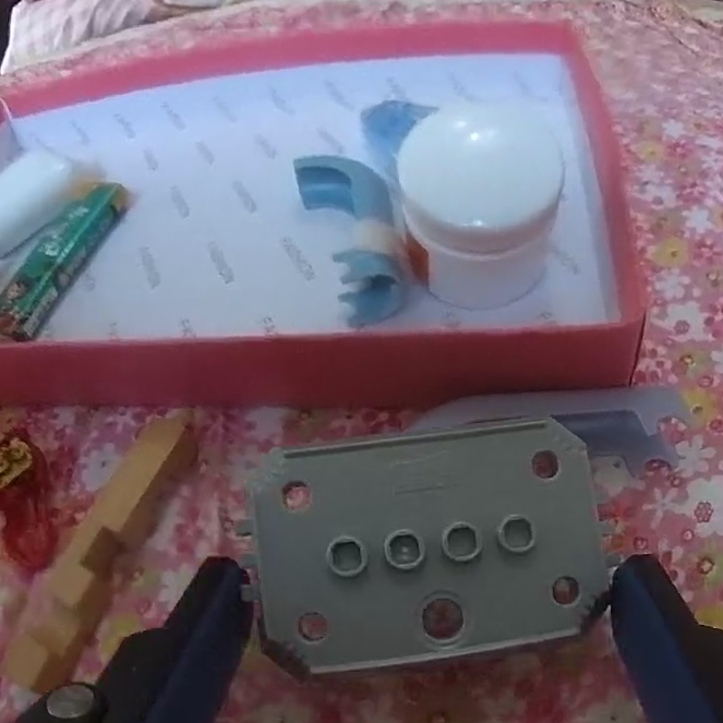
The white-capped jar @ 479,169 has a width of 3.8 centimeters.
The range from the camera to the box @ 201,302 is 19.7 centimeters.
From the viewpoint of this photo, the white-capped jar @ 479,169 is 15.2 centimeters away.
